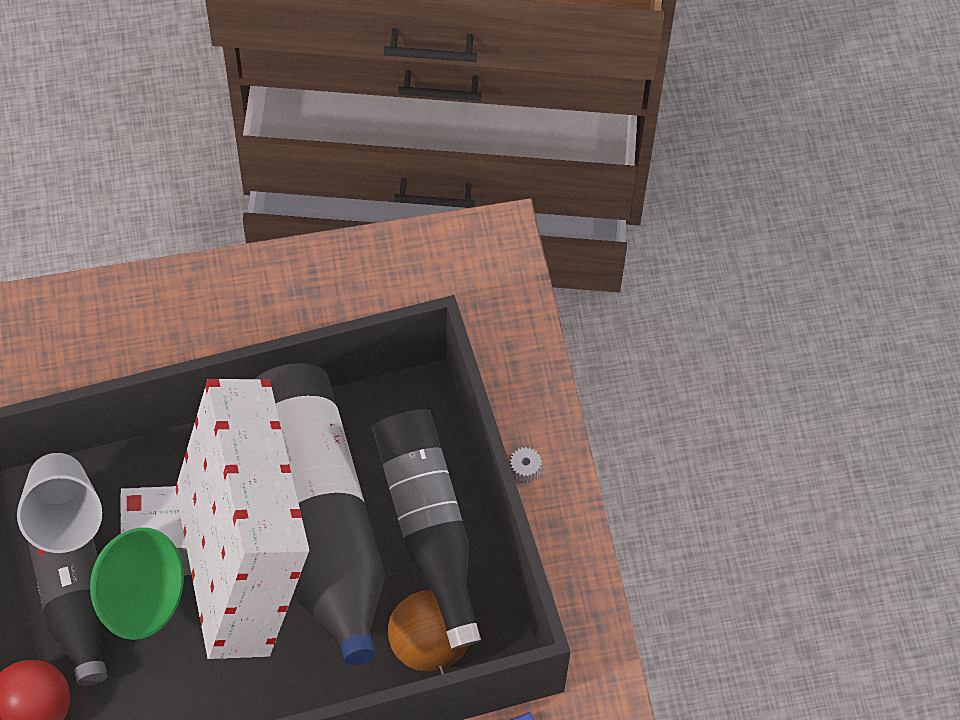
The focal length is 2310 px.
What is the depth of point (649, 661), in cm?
304.7
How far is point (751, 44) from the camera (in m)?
3.491
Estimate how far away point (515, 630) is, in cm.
232.7
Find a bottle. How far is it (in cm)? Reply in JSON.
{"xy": [329, 511], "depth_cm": 220.3}
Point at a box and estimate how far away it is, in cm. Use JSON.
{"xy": [240, 518], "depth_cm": 208.9}
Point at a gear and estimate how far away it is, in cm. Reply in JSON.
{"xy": [526, 459], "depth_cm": 240.2}
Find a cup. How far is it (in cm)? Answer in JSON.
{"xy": [58, 505], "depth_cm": 230.4}
